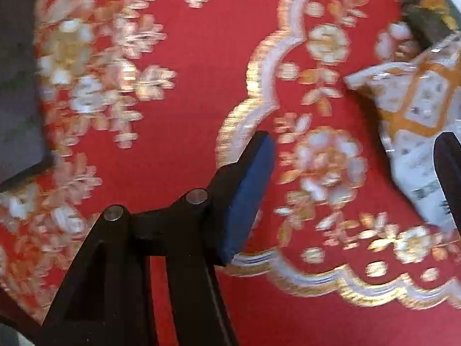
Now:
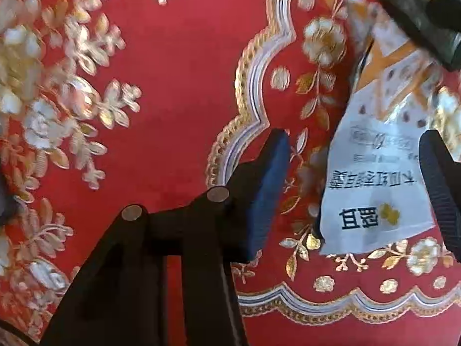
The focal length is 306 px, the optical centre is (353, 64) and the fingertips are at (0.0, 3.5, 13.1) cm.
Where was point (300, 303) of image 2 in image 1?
[290, 271]
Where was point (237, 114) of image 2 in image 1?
[250, 97]
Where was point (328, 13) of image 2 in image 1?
[333, 20]
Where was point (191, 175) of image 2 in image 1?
[207, 143]
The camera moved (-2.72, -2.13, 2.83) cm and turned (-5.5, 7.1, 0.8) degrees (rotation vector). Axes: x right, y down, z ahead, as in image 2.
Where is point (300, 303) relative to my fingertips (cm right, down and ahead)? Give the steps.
In image 1: (290, 271)
Lens distortion: too large to triangulate
Estimated depth ≈ 13.0 cm
Right of the camera ≈ -3.0 cm
Down from the camera ≈ 13.3 cm
Offset = (right, down, depth) - fingertips = (-3.0, 13.3, 13.0) - (0.0, 3.5, 13.1) = (-3.0, 9.8, -0.1) cm
Between the fingers? no
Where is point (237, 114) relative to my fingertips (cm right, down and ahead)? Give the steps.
In image 1: (250, 97)
Lens distortion: small
Corrected for the turn = (250, 97) rotated by (5.5, -7.1, -0.8) degrees = (207, 70)
Disparity in y = 70 - 114 = -44 px
Pixels from centre = 70 - 64 = 6 px
Depth = (focal length × move down - pixels from centre × move ahead) / disparity = (306 × (-2.13) - 6 × 2.83) / (-44) = (-651.78 - 16.98) / (-44) = -668.76 / (-44) = 15.2 cm
Right of the camera ≈ -6.1 cm
Down from the camera ≈ 2.6 cm
Offset = (right, down, depth) - fingertips = (-6.1, 2.6, 15.2) - (0.0, 3.5, 13.1) = (-6.1, -0.9, 2.1) cm
Between the fingers? no
